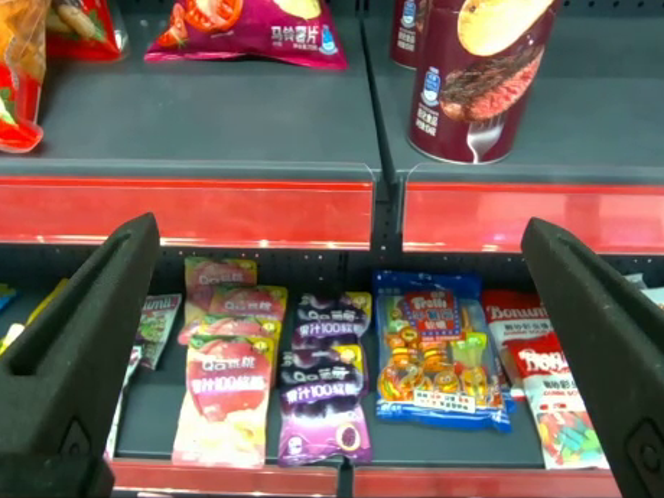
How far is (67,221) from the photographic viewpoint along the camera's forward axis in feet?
0.910

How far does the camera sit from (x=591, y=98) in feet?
1.186

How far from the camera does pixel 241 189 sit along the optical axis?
0.268 metres

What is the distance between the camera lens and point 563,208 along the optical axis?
0.916ft

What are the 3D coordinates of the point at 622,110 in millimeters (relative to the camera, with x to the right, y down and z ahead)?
(207, -99, 348)

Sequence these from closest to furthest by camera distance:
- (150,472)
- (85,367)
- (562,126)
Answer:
(85,367), (562,126), (150,472)

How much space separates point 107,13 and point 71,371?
1.363ft

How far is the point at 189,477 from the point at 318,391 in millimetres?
178

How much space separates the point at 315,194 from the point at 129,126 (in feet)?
0.455

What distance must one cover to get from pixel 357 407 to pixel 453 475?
132mm

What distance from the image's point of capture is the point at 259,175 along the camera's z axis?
0.883 ft

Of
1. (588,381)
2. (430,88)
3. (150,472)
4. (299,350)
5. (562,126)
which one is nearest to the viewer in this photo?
(588,381)

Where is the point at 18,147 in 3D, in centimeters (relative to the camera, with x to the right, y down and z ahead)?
(-19.0, -6.1, 27.7)

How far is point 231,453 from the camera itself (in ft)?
1.779

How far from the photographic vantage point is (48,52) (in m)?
0.392

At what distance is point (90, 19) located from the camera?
385 mm

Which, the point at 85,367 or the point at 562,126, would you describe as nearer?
the point at 85,367

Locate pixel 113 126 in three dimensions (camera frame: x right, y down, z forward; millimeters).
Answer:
(-144, -81, 307)

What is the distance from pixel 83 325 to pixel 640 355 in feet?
0.326

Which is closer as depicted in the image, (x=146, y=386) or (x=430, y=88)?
(x=430, y=88)

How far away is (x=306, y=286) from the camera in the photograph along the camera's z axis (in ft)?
2.349
